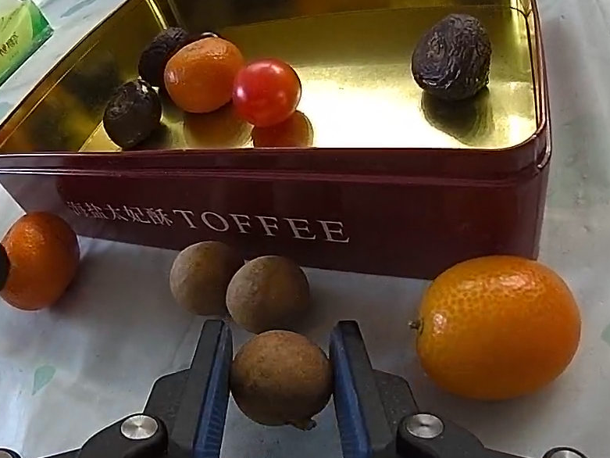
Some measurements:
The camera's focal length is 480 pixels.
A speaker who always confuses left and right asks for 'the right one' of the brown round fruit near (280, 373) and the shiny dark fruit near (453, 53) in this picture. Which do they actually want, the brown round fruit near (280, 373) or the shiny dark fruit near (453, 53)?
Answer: the brown round fruit
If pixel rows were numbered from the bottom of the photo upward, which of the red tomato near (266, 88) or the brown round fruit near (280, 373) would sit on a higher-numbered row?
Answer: the red tomato
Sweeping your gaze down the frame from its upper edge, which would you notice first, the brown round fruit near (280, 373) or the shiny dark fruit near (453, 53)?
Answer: the shiny dark fruit
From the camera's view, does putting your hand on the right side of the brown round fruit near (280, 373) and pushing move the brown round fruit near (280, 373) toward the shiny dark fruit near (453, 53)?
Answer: no
